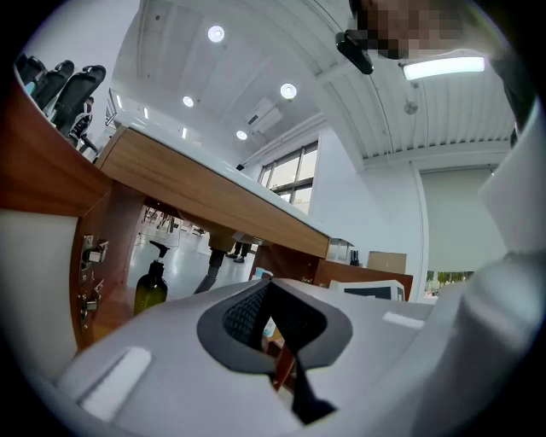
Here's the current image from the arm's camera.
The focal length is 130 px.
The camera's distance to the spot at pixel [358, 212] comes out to 2.18 m.
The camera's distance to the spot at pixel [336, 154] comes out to 3.04 m.
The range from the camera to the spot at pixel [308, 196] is 3.69 m.
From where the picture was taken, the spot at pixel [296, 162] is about 4.75 m away.
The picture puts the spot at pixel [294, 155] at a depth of 5.00 m.
